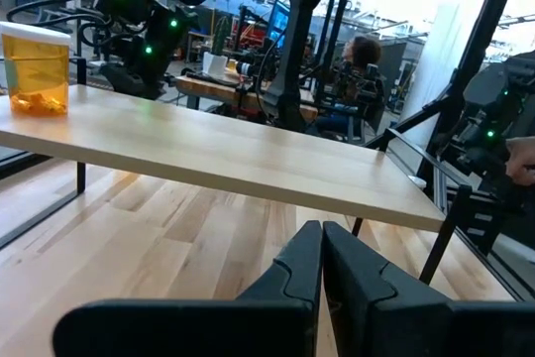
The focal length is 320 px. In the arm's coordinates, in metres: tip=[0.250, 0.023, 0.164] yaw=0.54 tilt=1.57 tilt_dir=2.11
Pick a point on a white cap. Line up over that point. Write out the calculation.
White cap: pixel (16, 30)
Going straight down, the gripper lands: below the picture
Gap right in the picture ≈ -0.235 m
Gap up in the picture ≈ 0.166 m
Picture right, in the arm's axes = (cos(yaw), sin(yaw)) = (cos(0.54), sin(0.54)) = (0.858, 0.514)
Picture up, in the arm's axes = (-sin(yaw), cos(yaw)) = (-0.514, 0.858)
Move = gap right × picture right + gap up × picture up = -0.235 × (0.858, 0.514) + 0.166 × (-0.514, 0.858) = (-0.287, 0.022) m
Goal = tip + move = (0.250, 0.023) + (-0.287, 0.022) = (-0.037, 0.045) m
Length of the move = √((-0.287)² + 0.022²) = 0.288 m
Lined up before moving (within 0.02 m)? 0.288 ≥ 0.02, so no
